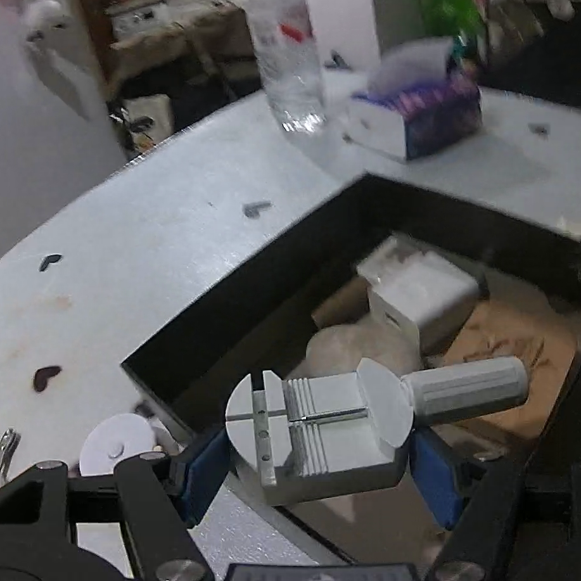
The width across the white handle works out to 1.7cm.
Seen from the camera, the white handle lies at a depth of 14.7cm.
